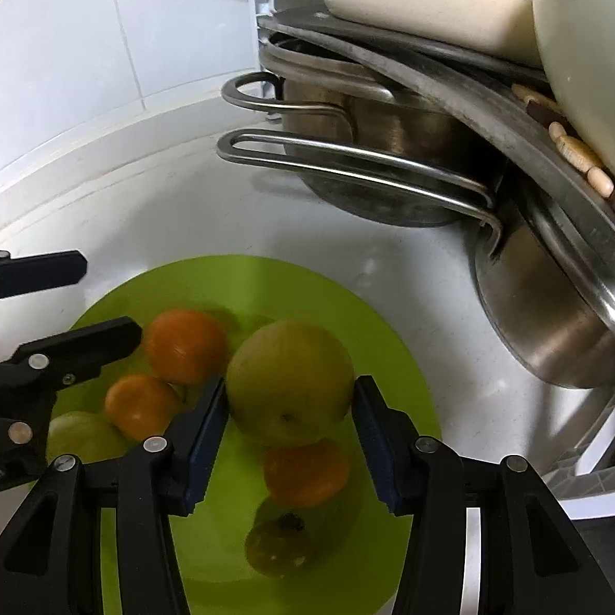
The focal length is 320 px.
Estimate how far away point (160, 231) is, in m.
0.229
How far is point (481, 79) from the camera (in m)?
0.096
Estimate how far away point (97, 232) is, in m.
0.234
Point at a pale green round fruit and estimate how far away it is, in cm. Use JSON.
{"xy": [290, 379], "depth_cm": 9.5}
